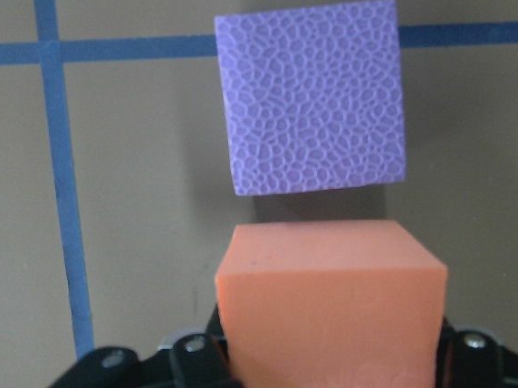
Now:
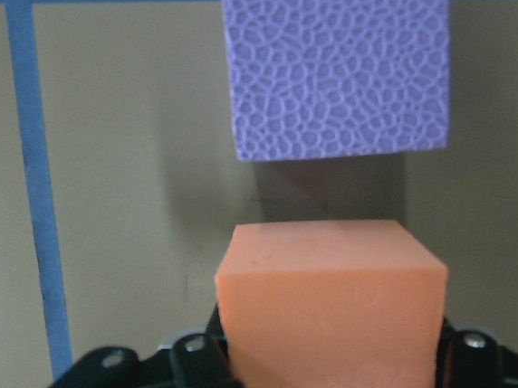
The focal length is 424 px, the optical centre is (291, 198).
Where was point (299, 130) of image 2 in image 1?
[284, 170]
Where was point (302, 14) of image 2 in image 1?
[283, 79]
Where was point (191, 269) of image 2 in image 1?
[200, 285]
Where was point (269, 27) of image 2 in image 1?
[258, 90]
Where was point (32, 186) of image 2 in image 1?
[63, 216]
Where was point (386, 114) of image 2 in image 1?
[354, 155]
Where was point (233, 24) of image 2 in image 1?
[229, 89]
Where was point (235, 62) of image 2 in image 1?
[231, 118]
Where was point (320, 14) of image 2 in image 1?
[298, 79]
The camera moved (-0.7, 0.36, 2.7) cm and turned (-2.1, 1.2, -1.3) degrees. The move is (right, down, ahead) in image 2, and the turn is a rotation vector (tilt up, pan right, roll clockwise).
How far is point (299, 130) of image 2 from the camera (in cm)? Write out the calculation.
In image 1: (284, 170)
Lens distortion: small
Corrected for the turn = (284, 170) rotated by (2.1, -1.2, 1.3) degrees = (276, 154)
Shift in y = 154 − 130 = 24 px
Pixels from centre = 154 − 198 = -44 px
Depth = (focal length × move down − pixels from centre × move ahead) ÷ shift = (424 × 0.36 − (-44) × 2.7) ÷ 24 = (152.64 − (-118.8)) ÷ 24 = 271.44 ÷ 24 = 11.3 cm
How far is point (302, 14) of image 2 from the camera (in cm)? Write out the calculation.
In image 1: (283, 79)
Lens distortion: small
Corrected for the turn = (283, 79) rotated by (2.1, -1.2, 1.3) degrees = (277, 62)
Shift in y = 62 − 14 = 48 px
Pixels from centre = 62 − 198 = -136 px
Depth = (focal length × move down − pixels from centre × move ahead) ÷ shift = (424 × 0.36 − (-136) × 2.7) ÷ 48 = (152.64 − (-367.2)) ÷ 48 = 519.84 ÷ 48 = 10.8 cm
